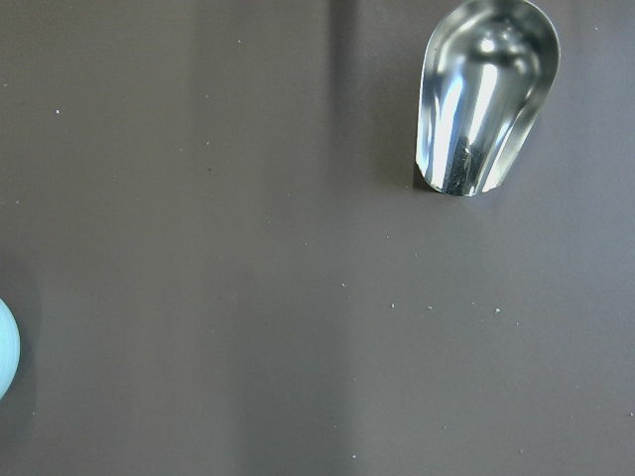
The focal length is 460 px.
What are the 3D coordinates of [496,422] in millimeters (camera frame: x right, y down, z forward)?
(137, 144, 354)

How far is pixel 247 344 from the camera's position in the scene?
380mm

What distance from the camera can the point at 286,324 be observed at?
37.8 cm

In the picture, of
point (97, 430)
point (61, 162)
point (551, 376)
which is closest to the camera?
point (551, 376)

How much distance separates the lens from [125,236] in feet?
1.314

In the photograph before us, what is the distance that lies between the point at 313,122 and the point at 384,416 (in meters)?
0.249

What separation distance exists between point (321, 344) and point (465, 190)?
0.556 ft

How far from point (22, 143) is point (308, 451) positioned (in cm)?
37.2

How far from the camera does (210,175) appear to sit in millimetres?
398

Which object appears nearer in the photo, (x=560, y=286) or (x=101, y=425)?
(x=560, y=286)

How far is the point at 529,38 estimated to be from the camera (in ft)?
1.144

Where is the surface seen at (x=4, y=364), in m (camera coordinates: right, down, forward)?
(-0.245, 0.100, 0.356)

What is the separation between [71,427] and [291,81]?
35.1cm

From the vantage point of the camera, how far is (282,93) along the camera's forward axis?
0.399 metres

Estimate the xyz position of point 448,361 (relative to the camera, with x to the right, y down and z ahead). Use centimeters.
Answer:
(10.3, 9.9, 36.2)

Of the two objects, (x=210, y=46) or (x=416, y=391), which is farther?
(x=210, y=46)

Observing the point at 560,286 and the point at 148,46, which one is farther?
the point at 148,46

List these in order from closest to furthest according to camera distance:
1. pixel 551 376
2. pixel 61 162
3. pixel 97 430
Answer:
pixel 551 376, pixel 97 430, pixel 61 162

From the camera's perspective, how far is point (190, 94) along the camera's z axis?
40.8cm

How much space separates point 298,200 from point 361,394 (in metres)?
0.166

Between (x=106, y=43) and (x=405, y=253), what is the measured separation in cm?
33.2

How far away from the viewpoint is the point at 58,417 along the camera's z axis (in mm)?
390

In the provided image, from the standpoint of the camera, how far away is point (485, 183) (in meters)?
0.362
